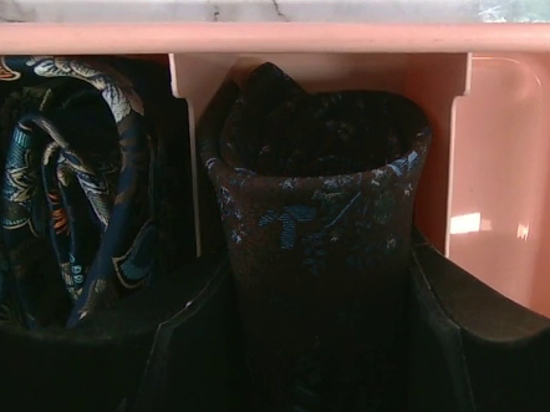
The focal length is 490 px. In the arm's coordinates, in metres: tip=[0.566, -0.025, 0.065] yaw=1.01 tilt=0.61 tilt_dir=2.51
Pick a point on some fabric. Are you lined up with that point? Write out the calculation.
Fabric: at (335, 395)
Going straight down, the gripper lands at: (327, 225)
Error right in the picture ≈ 0.001 m
Error up in the picture ≈ -0.015 m
Picture right, in the arm's axes = (cos(yaw), sin(yaw)) = (cos(1.01), sin(1.01)) = (0.532, 0.847)
Picture up, in the arm's axes = (-sin(yaw), cos(yaw)) = (-0.847, 0.532)
Move = error right × picture right + error up × picture up = 0.001 × (0.532, 0.847) + (-0.015) × (-0.847, 0.532) = (0.013, -0.007) m
New position = tip + move = (0.566, -0.025) + (0.013, -0.007) = (0.579, -0.032) m
Length of the move = √(0.013² + (-0.007)²) = 0.015 m
Lined up (within 0.02 m)? 0.015 < 0.02, so yes
